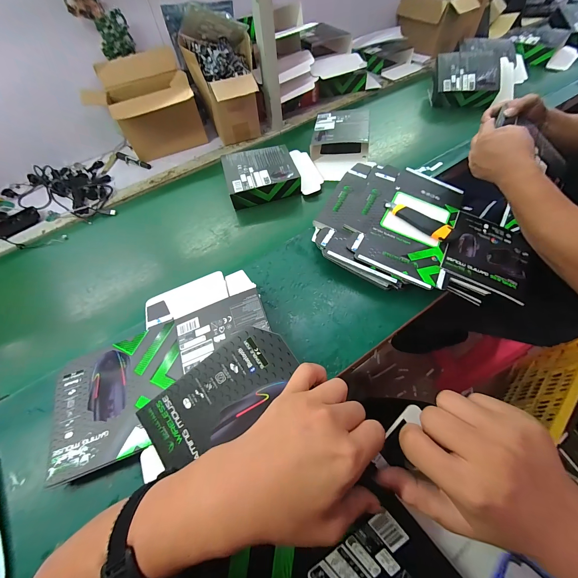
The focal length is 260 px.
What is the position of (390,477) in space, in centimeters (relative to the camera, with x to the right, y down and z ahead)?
(8.4, 15.6, 21.4)

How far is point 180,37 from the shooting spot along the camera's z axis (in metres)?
0.752

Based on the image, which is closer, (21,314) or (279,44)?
(21,314)

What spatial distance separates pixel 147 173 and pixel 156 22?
41.0cm

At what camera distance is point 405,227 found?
547 mm

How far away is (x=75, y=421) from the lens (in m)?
0.410

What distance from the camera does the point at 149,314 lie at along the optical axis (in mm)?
485

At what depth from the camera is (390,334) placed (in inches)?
18.69

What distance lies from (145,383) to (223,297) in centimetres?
18.8

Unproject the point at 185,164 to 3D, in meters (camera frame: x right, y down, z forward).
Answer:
(-0.322, -0.388, 0.807)

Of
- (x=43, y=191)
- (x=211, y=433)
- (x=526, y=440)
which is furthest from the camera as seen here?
(x=43, y=191)

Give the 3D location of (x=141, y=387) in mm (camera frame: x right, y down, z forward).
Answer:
(-238, 160, 419)

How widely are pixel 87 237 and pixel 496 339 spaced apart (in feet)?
3.968

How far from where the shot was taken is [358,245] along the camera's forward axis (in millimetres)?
526

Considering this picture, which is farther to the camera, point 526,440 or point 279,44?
point 279,44

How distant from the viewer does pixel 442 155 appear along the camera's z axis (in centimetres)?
75.1

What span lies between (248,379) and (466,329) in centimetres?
85.3

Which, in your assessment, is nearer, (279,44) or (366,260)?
(366,260)

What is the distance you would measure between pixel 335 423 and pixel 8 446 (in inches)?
22.30

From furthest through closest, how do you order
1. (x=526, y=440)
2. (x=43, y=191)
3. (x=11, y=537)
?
(x=43, y=191) > (x=11, y=537) > (x=526, y=440)

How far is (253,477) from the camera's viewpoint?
0.180 m

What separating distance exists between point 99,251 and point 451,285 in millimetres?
817

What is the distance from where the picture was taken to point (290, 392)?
0.228 metres
